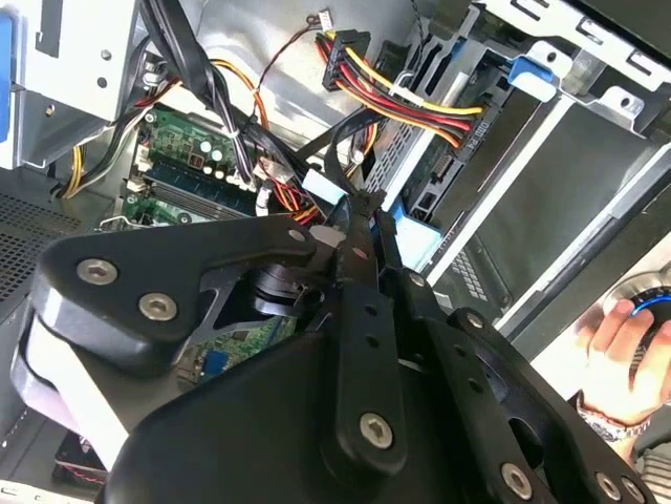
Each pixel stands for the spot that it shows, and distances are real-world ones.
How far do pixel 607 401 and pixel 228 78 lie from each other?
46.7cm

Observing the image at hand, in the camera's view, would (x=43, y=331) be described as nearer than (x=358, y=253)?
Yes

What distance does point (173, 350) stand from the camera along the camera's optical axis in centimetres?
6.8

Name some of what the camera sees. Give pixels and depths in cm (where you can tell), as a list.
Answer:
- thin black disk wire (331,161)
- light blue connector (320,188): 15.7 cm

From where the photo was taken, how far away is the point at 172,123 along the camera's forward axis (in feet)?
0.997

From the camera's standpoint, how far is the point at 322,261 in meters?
0.118

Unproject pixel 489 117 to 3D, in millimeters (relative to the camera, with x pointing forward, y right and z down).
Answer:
(157, 59, -51)

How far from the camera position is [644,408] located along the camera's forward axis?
40.8cm

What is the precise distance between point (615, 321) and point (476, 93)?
1.120 feet

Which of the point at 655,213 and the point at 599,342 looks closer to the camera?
the point at 655,213

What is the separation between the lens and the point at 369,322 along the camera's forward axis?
0.286ft

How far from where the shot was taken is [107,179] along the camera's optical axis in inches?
13.21

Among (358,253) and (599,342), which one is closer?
(358,253)

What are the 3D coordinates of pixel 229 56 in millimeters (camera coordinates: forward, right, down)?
(292, -74, -137)

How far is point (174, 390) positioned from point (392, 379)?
0.123 ft

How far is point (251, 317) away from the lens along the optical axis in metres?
0.106

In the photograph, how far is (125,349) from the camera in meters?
0.065

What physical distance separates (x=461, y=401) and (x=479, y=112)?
0.117 metres
